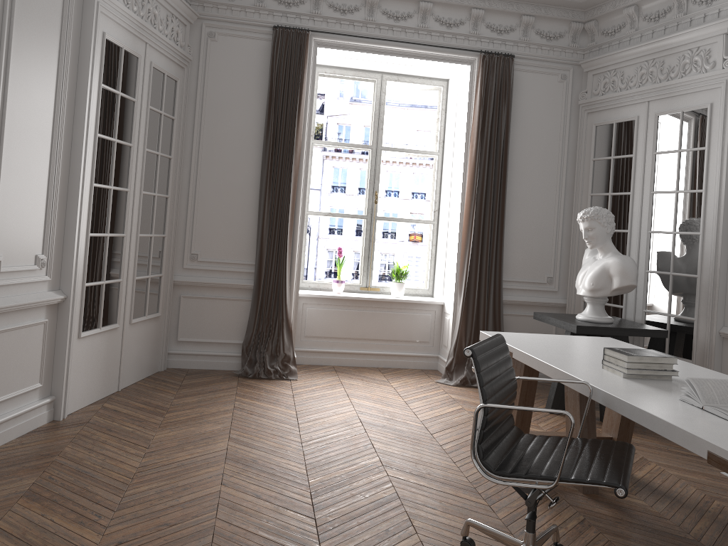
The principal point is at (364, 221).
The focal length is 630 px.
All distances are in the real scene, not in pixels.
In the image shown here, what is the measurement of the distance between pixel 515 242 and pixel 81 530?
452cm

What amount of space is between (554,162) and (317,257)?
4.22m

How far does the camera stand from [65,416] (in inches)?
157

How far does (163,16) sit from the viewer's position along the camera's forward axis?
16.4 feet

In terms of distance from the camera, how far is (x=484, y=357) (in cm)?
238

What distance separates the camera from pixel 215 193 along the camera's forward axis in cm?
567

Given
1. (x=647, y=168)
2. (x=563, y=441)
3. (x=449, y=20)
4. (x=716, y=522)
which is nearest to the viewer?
(x=563, y=441)

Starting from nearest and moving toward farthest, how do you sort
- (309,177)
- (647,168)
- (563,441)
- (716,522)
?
(563,441) → (716,522) → (647,168) → (309,177)

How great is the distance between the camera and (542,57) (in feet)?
20.2

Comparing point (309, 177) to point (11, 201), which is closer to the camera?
point (11, 201)

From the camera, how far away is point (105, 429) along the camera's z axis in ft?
12.7

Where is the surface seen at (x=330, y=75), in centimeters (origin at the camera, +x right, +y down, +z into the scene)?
(-35, -155, 665)

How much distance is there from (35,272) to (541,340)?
304 cm

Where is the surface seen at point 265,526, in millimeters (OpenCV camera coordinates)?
(-432, 1335, 2755)

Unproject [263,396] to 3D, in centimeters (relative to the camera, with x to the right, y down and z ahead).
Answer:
(-78, 135, 486)

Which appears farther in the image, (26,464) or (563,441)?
(26,464)

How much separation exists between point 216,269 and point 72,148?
1956 millimetres

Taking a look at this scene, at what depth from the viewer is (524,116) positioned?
6139 millimetres

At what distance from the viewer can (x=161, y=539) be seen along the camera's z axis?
102 inches

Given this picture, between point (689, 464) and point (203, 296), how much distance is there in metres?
3.97

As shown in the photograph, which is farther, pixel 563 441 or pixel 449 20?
pixel 449 20

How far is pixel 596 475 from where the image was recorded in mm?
2121

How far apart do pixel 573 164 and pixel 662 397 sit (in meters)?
4.02
